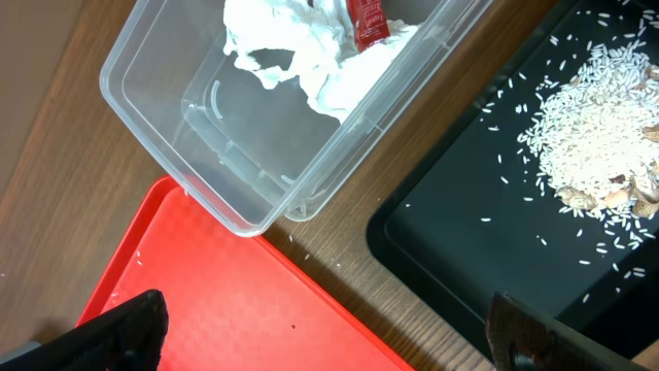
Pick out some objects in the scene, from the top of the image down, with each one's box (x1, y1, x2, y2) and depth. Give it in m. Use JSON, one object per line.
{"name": "clear plastic container", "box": [100, 0, 492, 236], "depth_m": 0.332}
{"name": "black tray", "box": [367, 0, 659, 358], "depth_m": 0.275}
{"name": "red sauce packet", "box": [346, 0, 390, 53], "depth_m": 0.253}
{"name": "white rice pile", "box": [518, 40, 659, 201], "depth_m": 0.244}
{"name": "brown food scrap", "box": [641, 125, 659, 142], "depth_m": 0.231}
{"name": "red plastic tray", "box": [78, 177, 411, 371], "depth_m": 0.351}
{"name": "brown food scrap", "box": [557, 187, 597, 210], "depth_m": 0.250}
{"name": "brown food scrap", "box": [604, 189, 631, 208], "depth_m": 0.241}
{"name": "brown food scrap", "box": [632, 200, 659, 217], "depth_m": 0.237}

